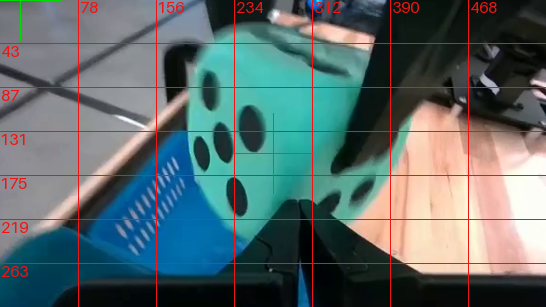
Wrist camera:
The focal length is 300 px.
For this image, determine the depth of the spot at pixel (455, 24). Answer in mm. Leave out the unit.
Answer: 75
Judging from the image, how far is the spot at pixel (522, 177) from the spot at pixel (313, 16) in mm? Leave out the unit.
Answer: 1926
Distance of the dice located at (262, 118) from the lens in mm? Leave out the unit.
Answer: 103
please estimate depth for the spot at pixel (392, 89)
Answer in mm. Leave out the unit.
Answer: 87
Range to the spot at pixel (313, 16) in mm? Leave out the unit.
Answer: 2031
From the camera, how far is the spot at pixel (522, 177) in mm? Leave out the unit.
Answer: 354
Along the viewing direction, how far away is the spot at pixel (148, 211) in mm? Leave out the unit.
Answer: 230
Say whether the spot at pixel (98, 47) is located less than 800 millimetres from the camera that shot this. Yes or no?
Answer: No
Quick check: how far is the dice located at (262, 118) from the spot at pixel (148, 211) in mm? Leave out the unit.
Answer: 166
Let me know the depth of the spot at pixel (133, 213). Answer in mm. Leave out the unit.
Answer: 213
